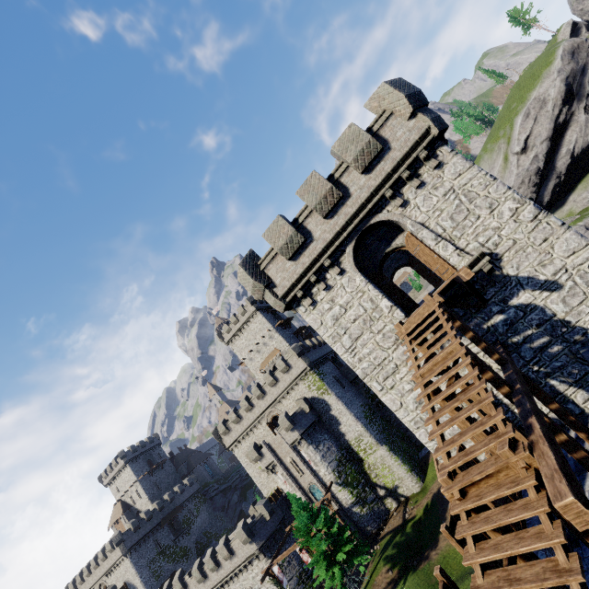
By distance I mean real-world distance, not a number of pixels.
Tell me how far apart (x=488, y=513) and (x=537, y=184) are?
7065 centimetres

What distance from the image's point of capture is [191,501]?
224 ft

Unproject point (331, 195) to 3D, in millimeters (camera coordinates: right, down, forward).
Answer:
(1671, -4435, 13203)

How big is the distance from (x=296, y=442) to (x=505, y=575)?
3768cm

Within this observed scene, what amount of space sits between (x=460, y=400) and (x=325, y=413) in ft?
123

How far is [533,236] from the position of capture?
1109 cm

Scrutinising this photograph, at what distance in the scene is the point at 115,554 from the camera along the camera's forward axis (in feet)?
177

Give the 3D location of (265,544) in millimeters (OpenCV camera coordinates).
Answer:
(-3608, 31101, 36656)

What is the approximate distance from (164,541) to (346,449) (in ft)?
155

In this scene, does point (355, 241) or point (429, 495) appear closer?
point (355, 241)

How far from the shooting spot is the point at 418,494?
114ft

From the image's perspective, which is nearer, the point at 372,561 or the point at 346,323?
the point at 346,323

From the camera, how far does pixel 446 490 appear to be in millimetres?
5855

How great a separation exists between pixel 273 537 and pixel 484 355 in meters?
39.4

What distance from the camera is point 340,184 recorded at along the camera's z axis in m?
13.5

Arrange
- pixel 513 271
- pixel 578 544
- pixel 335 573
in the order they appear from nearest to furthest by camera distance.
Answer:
pixel 578 544 < pixel 513 271 < pixel 335 573

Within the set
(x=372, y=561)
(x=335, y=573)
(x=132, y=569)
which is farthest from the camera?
(x=132, y=569)

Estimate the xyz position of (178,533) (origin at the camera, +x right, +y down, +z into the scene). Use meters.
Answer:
(-24.45, 50.15, 61.84)

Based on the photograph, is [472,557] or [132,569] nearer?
[472,557]

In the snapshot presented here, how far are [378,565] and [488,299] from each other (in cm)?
3093

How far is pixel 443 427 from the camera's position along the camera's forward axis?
22.1 feet

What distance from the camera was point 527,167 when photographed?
54.9m

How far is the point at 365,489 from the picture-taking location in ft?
122
